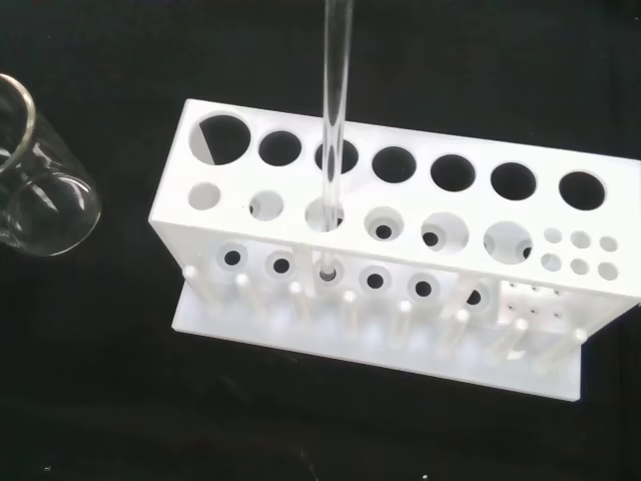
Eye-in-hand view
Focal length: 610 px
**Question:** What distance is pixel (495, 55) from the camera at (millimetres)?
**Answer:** Maybe 427 millimetres.

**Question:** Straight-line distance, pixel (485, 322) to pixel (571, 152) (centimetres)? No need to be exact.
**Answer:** The distance is about 11 centimetres.

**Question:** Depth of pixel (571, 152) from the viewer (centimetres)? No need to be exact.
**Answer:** 30 centimetres from the camera.

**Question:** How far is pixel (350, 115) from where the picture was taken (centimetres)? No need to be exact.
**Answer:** Depth: 41 centimetres.

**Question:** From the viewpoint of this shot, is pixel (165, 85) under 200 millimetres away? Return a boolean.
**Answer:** false

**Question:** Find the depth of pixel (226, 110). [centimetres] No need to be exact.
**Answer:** Around 31 centimetres.

